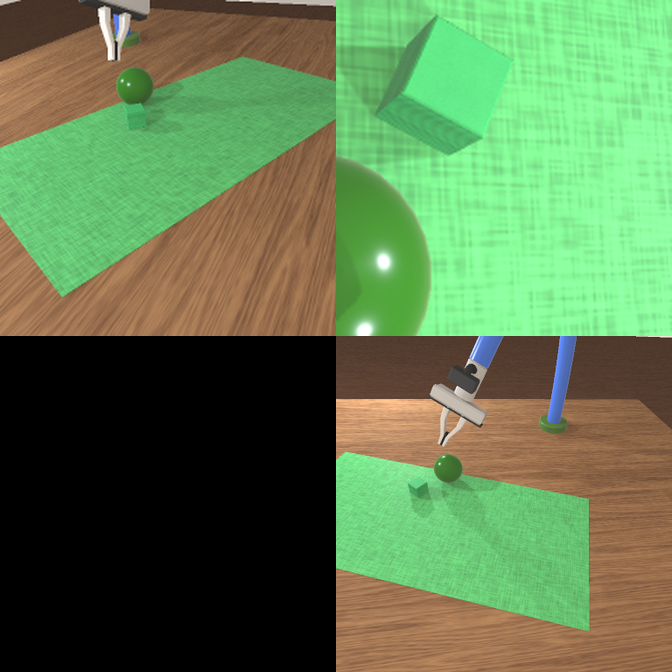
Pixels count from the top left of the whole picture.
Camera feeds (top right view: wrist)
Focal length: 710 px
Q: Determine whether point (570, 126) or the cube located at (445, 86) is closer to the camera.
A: The cube located at (445, 86)
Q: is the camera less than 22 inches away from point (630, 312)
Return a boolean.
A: True
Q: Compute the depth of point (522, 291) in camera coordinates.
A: About 25.1 centimeters
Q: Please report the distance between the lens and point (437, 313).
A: About 23.5 centimeters
